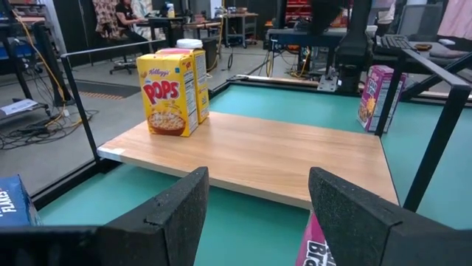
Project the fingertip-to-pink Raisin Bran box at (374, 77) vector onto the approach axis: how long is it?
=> 0.37 meters
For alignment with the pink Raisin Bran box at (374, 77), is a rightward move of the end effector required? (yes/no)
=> Yes
